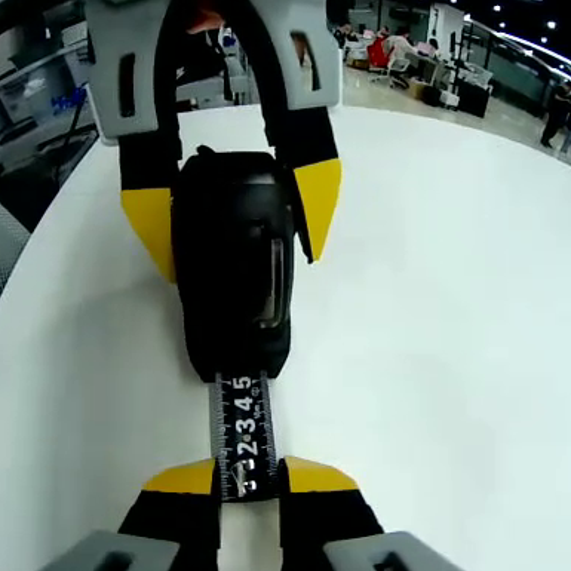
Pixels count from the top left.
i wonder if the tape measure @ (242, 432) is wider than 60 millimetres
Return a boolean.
false
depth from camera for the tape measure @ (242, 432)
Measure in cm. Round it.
About 12 centimetres from the camera.
